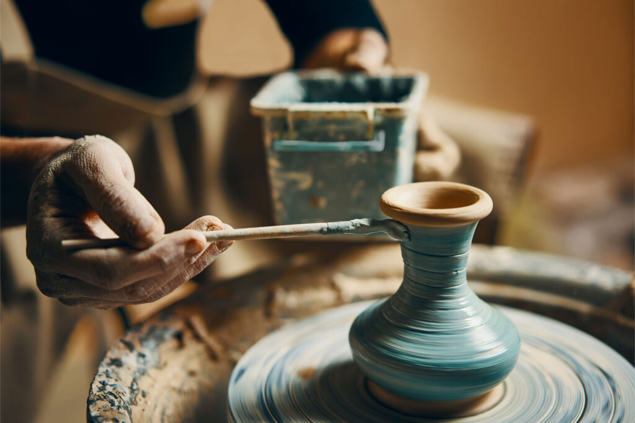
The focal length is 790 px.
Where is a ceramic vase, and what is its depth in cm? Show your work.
Position in the image: (434, 306)
Endpoints: (434, 400), (438, 182)
Span in pixels = √((438 − 434)² + (400 − 182)²) = 218 px
Real span ≈ 14.1 cm
Distance from the camera = focal length × real span / span in pixels = 790 × 14.1 / 218 = 51.1 cm
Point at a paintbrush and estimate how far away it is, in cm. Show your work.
Position in the image: (275, 234)
Endpoints: (61, 244), (404, 226)
Span in pixels = √((404 − 61)² + (244 − 226)²) = 343 px
Real span ≈ 20.8 cm
Distance from the camera = focal length × real span / span in pixels = 790 × 20.8 / 343 = 47.9 cm
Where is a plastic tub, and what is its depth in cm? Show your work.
Position in the image: (337, 141)
Endpoints: (271, 187), (427, 79)
Span in pixels = √((427 − 271)² + (187 − 79)²) = 190 px
Real span ≈ 15.1 cm
Distance from the camera = focal length × real span / span in pixels = 790 × 15.1 / 190 = 62.8 cm
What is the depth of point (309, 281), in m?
0.70
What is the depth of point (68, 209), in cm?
49.0
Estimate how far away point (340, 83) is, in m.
0.73
